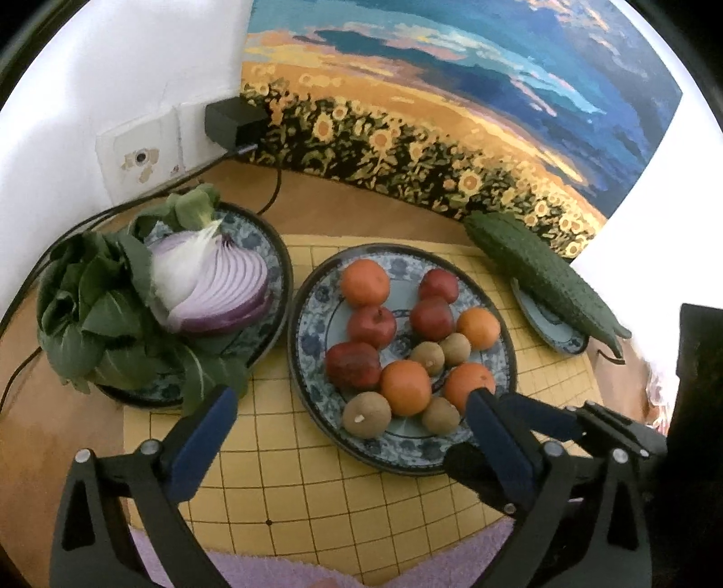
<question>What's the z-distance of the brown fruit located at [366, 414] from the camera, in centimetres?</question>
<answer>Roughly 13.6 centimetres from the viewpoint.</answer>
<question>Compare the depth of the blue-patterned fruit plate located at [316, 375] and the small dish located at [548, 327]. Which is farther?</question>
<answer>It would be the small dish.</answer>
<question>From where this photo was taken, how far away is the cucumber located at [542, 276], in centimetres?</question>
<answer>The camera is 22.3 centimetres from the cucumber located at [542, 276].</answer>
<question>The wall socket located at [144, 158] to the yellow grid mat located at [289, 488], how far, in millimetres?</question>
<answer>Close to 312 millimetres.</answer>
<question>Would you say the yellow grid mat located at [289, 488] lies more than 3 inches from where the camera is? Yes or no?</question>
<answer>yes</answer>
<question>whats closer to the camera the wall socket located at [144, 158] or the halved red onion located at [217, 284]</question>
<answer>The halved red onion is nearer.</answer>
